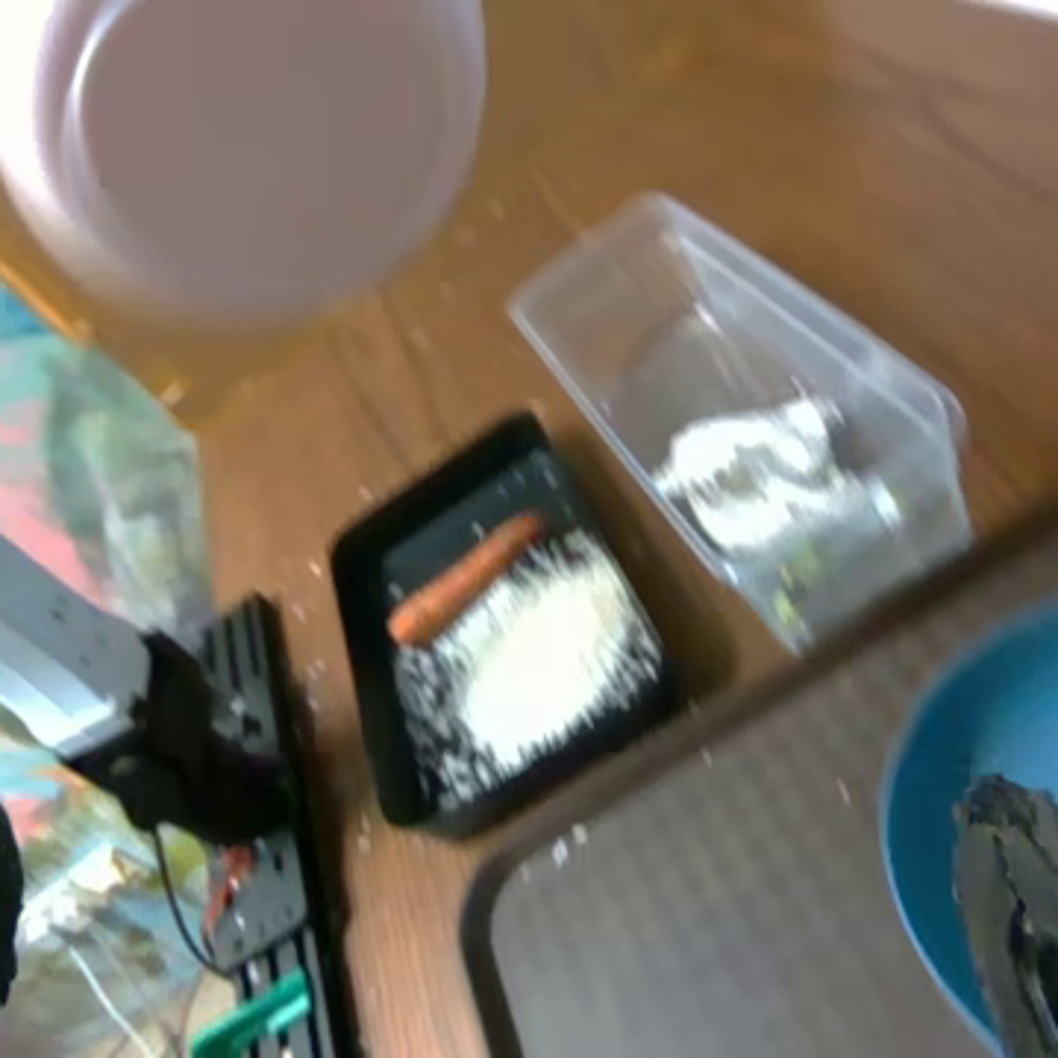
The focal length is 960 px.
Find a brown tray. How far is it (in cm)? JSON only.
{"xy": [683, 921], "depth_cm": 44.8}
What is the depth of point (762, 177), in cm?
76.2
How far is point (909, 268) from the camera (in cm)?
61.8
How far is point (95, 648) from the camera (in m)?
0.507
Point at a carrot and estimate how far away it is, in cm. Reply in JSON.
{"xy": [439, 601], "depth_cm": 64.3}
